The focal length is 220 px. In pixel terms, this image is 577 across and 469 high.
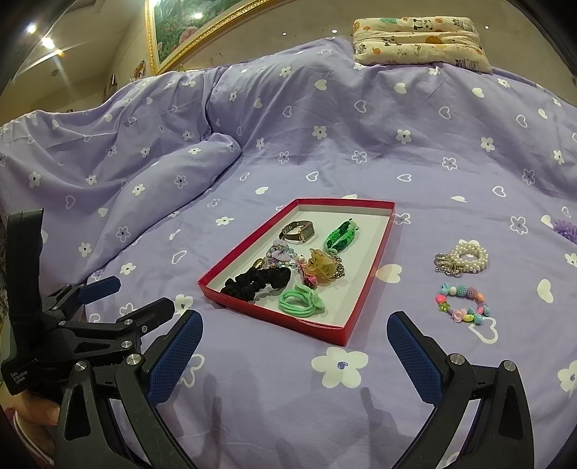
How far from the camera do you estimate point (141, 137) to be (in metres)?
0.617

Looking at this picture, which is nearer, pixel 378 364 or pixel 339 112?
pixel 378 364

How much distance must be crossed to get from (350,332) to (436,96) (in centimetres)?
63.2

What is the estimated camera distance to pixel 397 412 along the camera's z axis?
10.7 centimetres

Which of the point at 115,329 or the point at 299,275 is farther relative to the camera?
the point at 299,275

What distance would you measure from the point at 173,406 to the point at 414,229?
0.401 m

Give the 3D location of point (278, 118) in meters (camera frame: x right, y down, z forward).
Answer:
(-0.048, -0.419, 0.638)

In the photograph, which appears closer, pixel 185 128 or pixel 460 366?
pixel 460 366

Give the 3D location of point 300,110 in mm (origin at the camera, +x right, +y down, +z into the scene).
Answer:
(23, -415, 582)

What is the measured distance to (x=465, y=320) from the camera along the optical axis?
0.168m

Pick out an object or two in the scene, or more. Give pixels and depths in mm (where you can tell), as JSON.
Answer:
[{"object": "purple scrunchie", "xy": [566, 229]}, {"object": "shallow red tray", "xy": [375, 267], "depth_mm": 257}, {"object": "patterned pillow", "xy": [418, 36]}, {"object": "colourful bead bracelet", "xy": [463, 303]}, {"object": "green braided band", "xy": [341, 236]}, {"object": "pearl bracelet", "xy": [463, 258]}]

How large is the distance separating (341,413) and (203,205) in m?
0.623

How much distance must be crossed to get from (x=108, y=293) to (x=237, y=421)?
19.0cm

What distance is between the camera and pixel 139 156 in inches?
24.46

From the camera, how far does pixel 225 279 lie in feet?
1.072

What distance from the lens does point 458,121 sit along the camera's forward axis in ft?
1.298

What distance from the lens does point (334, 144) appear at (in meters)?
0.571

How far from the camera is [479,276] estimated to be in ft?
0.680
